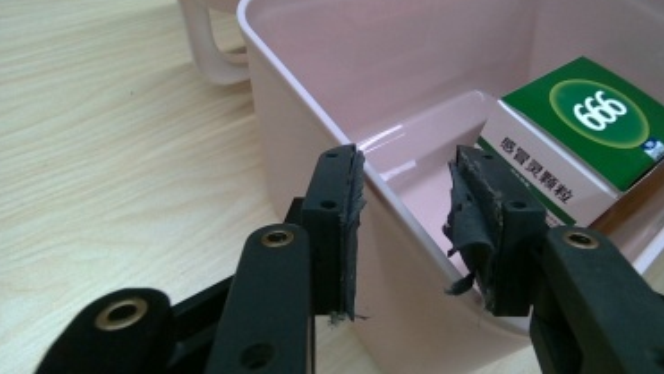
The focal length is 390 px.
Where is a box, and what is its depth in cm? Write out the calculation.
Location: (584, 133)
Endpoints: (537, 78), (631, 187)
Span in the image = sqrt((631 - 537)^2 + (187 - 78)^2) = 144 px
Physical span ≈ 7.7 cm
Distance from the camera = focal length * physical span / span in the image = 390 * 7.7 / 144 = 20.9 cm
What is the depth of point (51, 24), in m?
0.310
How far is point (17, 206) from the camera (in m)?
0.214
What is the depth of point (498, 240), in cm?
7.5
